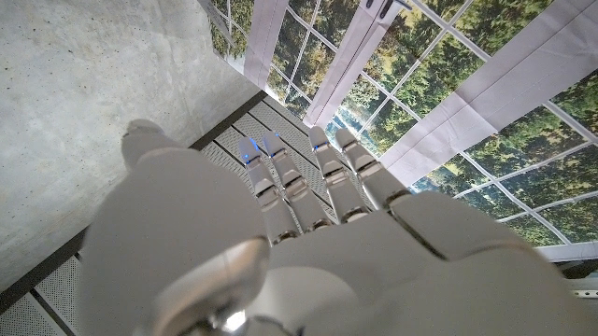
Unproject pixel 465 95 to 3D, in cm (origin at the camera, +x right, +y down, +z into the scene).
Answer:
(44.8, -18.5, 54.4)

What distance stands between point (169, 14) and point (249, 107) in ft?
3.190

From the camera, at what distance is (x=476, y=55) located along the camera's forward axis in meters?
0.490

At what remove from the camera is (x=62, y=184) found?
0.948m

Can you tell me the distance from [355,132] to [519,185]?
1.598ft

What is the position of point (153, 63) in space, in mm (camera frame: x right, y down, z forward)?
(-666, -478, 985)

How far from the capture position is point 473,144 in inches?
23.66

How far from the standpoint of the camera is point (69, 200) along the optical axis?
1.026 meters

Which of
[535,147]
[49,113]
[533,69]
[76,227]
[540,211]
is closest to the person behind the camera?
[533,69]

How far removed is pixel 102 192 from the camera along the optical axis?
1.160 meters

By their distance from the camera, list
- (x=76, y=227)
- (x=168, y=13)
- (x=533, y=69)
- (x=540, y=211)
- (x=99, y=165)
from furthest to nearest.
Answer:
(x=76, y=227) > (x=99, y=165) > (x=168, y=13) > (x=540, y=211) > (x=533, y=69)

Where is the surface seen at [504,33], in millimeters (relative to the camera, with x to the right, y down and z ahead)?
(449, -275, 446)

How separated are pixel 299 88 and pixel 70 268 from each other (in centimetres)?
149.1

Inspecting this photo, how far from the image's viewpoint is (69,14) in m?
0.665

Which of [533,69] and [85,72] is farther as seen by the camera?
[85,72]

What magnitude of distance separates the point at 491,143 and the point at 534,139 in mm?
79

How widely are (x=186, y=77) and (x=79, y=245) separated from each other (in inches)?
41.36

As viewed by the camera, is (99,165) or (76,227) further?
(76,227)

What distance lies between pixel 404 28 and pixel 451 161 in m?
0.399

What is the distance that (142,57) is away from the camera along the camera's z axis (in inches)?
36.47

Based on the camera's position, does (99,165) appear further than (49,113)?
Yes

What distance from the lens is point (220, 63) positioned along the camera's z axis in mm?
1361

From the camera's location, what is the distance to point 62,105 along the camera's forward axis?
780 millimetres
